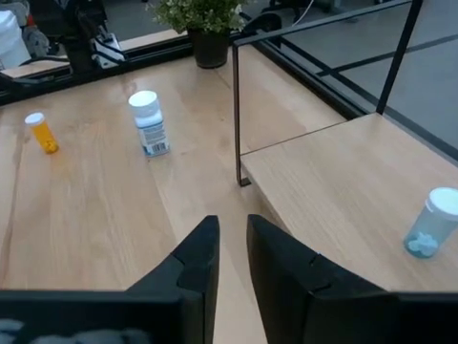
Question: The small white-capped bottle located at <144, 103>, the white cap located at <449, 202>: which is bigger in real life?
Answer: the small white-capped bottle

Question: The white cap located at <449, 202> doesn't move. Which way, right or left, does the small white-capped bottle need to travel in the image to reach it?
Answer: right

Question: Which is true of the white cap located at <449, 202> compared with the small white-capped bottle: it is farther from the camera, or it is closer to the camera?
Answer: closer

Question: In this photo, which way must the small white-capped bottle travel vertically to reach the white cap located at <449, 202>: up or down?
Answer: down

